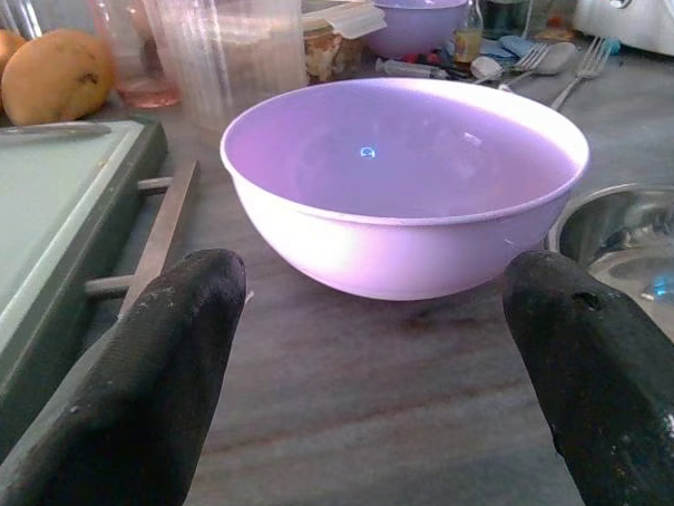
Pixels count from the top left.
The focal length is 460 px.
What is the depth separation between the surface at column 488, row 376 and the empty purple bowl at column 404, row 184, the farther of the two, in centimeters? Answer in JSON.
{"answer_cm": 7.2}
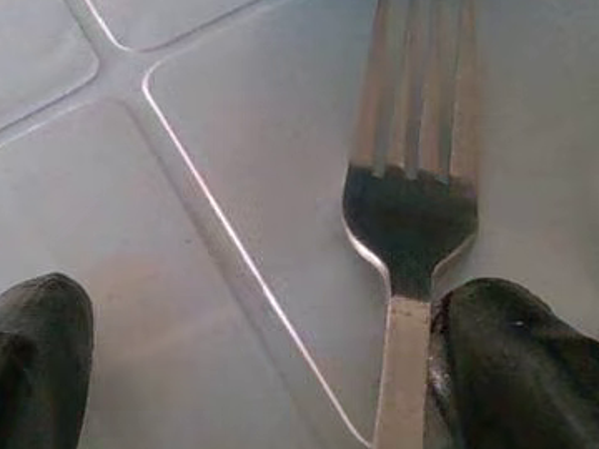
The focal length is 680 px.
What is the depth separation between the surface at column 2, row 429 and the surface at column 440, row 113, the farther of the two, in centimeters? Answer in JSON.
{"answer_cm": 7.1}
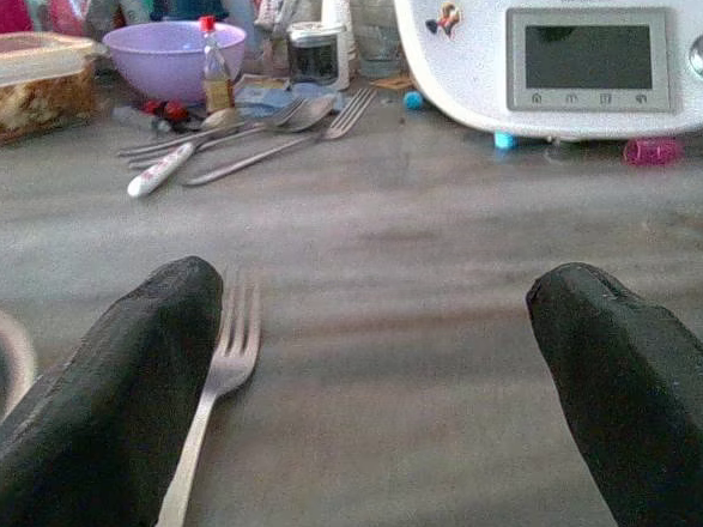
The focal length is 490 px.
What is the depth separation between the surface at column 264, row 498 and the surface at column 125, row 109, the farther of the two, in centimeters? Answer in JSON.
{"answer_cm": 29.5}
